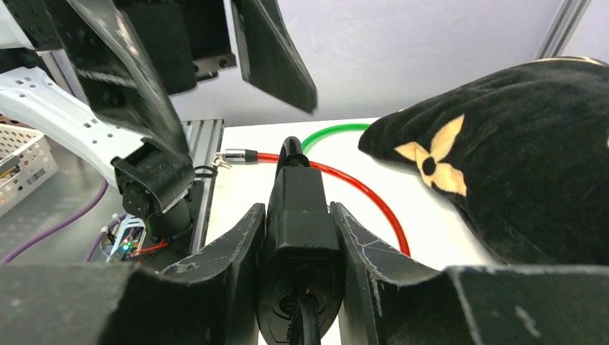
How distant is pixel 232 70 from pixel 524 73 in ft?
1.676

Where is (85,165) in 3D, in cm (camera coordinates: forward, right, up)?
(59.2, -41.7, 1.5)

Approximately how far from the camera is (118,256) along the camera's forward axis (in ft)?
1.400

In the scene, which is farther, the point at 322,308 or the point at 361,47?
the point at 361,47

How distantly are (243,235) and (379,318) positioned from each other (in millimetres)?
54

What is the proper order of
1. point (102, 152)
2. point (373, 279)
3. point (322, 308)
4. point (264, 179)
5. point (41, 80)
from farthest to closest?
point (264, 179) > point (41, 80) > point (102, 152) > point (322, 308) > point (373, 279)

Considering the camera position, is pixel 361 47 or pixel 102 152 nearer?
pixel 102 152

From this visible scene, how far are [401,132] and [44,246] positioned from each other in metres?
0.587

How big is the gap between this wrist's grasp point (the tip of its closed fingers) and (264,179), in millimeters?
414

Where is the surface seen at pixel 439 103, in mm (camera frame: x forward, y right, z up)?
(486, 215, 110)

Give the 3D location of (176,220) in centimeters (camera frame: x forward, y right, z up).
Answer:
(43.5, -17.8, -6.6)

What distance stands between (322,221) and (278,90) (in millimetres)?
96

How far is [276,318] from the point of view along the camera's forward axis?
0.337 ft

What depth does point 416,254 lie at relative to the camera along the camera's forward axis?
1.431 feet

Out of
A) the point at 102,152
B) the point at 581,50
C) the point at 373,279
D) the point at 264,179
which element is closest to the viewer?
the point at 373,279

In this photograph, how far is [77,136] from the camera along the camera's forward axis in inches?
14.50

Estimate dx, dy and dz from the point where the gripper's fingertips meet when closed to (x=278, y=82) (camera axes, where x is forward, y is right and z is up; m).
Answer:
(0.021, -0.012, 0.067)

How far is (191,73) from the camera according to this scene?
186 millimetres

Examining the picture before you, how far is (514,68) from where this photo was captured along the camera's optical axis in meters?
0.474

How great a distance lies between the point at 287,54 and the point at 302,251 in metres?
0.104

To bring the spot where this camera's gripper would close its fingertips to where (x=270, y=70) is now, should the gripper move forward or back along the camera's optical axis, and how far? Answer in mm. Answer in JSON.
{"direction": "forward", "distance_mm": 23}

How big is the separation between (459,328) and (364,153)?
585 millimetres

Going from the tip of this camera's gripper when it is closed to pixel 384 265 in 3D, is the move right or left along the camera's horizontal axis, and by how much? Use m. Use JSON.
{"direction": "right", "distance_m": 0.021}

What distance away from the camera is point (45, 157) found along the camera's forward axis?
544 millimetres

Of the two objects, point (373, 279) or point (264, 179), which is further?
point (264, 179)

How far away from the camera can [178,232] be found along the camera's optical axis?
1.468 feet

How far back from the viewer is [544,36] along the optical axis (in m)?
0.654
